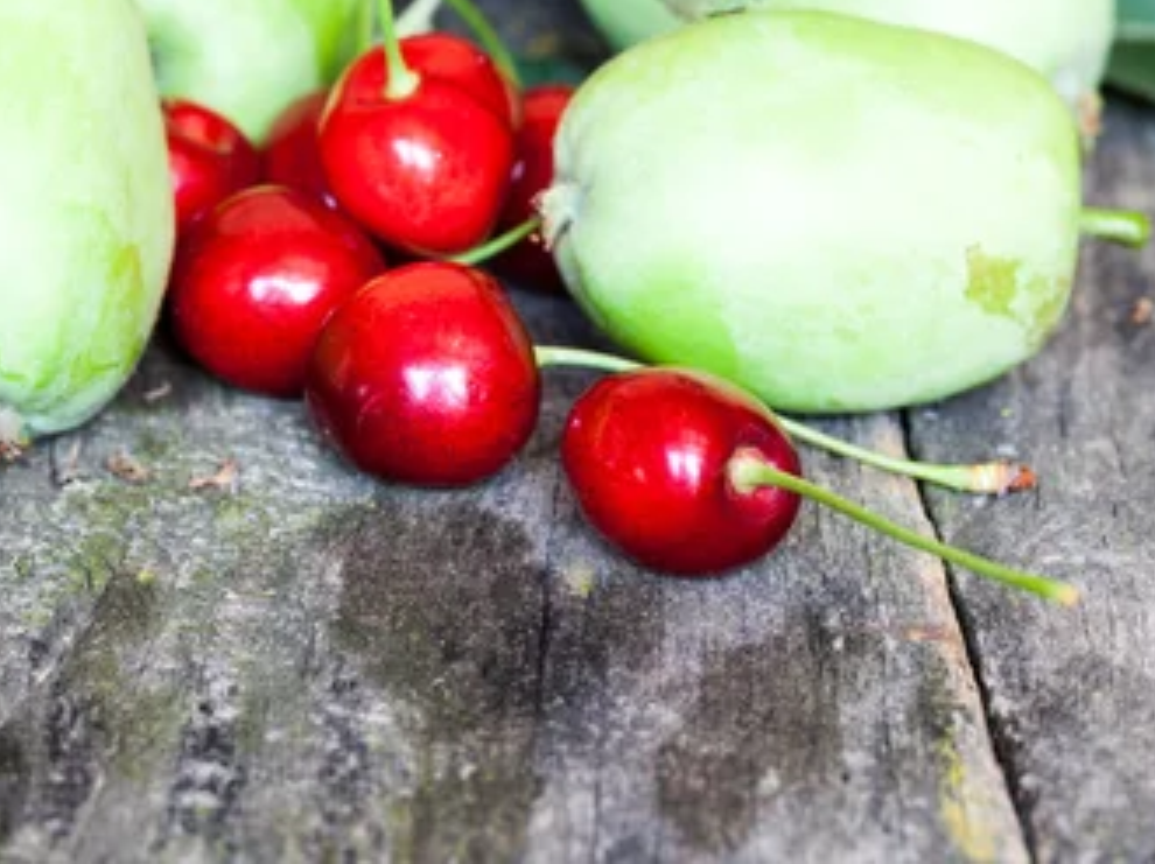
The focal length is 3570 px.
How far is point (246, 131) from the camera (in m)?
0.350
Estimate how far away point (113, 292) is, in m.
0.307
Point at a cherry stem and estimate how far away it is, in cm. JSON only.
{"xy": [834, 445], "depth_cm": 31.0}
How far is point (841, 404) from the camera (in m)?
0.318
